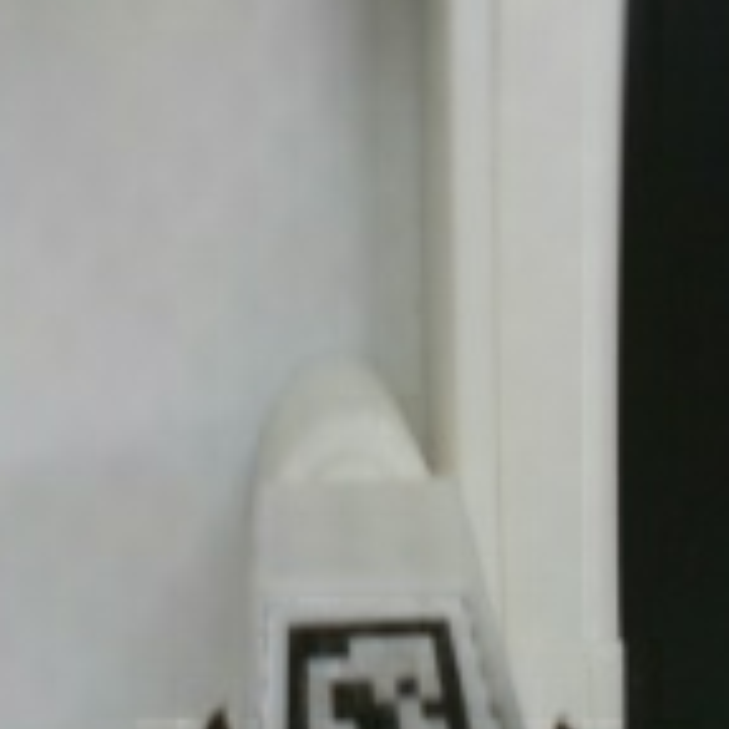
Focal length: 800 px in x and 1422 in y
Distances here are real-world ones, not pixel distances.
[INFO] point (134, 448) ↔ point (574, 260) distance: 3.2 inches
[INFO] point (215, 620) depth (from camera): 6.2 inches
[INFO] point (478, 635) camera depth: 3.3 inches
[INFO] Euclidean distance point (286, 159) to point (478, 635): 3.1 inches
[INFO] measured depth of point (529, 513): 5.3 inches
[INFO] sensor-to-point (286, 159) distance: 5.8 inches
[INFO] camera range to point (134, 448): 5.9 inches
